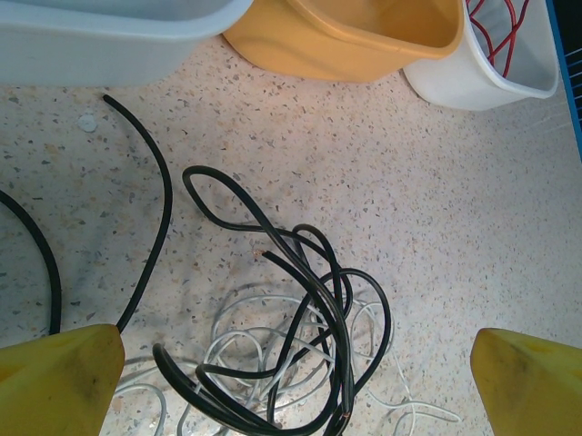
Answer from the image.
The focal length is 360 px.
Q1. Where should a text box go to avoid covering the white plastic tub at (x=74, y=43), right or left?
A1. right

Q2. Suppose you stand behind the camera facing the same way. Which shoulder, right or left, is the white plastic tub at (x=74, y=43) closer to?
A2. left

